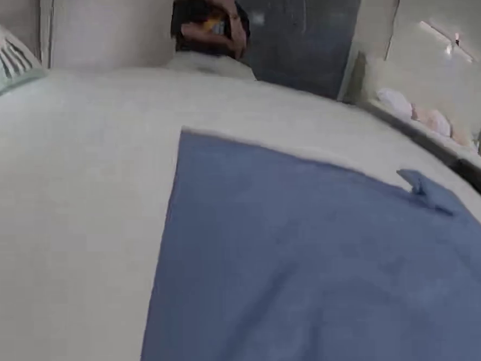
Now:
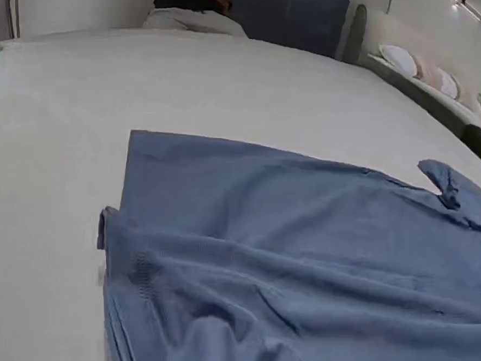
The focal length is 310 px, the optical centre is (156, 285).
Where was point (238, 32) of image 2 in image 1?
[249, 77]
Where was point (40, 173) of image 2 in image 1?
[117, 150]
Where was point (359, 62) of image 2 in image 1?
[358, 105]
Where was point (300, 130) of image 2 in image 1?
[302, 144]
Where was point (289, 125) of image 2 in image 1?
[293, 140]
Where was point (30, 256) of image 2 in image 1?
[122, 188]
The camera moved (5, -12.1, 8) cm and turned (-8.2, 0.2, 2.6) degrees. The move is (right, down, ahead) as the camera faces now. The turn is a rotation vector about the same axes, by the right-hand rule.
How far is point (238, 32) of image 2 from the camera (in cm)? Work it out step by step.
In image 1: (249, 77)
Lens distortion: too large to triangulate
Depth ~ 100.7 cm
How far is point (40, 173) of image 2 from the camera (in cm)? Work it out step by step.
In image 1: (117, 150)
Lens distortion: too large to triangulate
Depth ~ 27.5 cm
